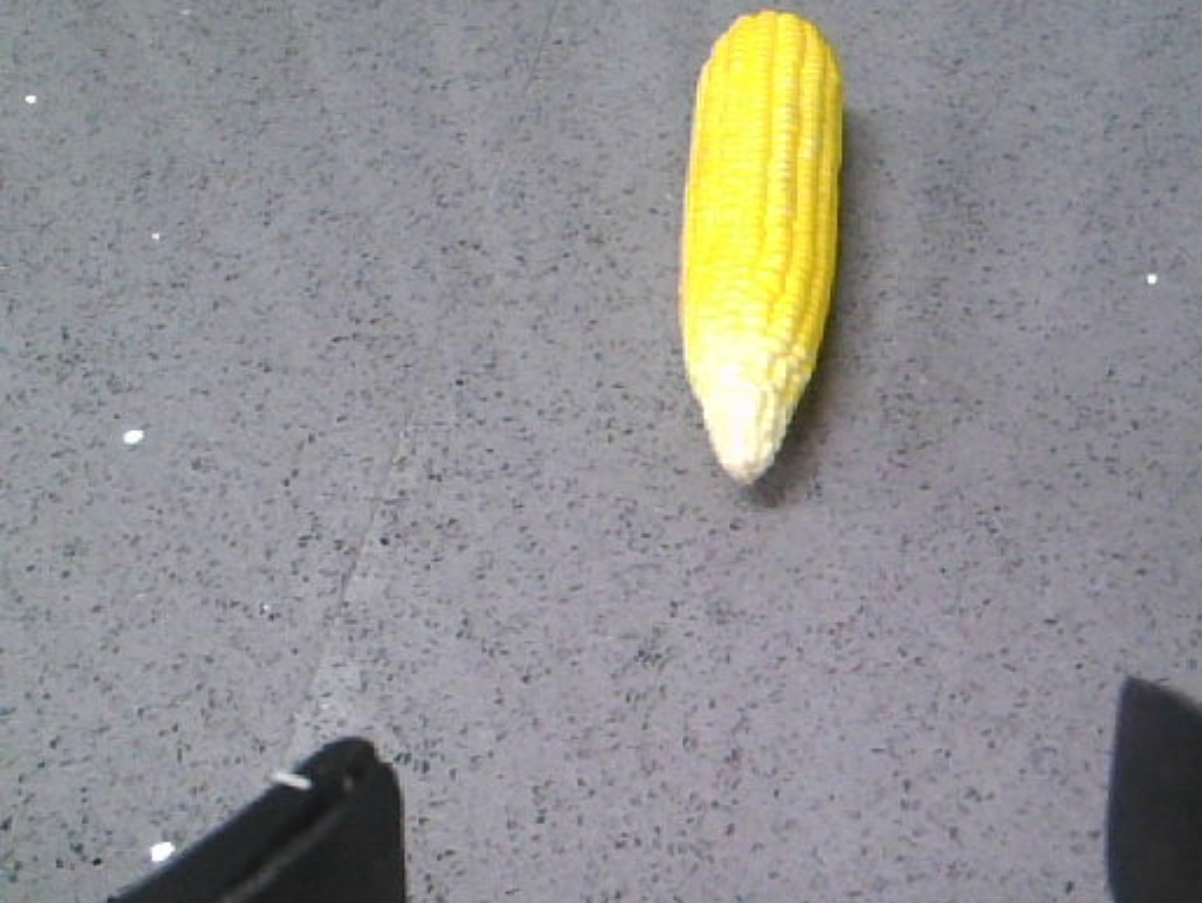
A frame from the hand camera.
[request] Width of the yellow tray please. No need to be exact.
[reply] This photo doesn't show any yellow tray.
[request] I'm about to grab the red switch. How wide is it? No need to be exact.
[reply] This image doesn't seem to have a red switch in it.
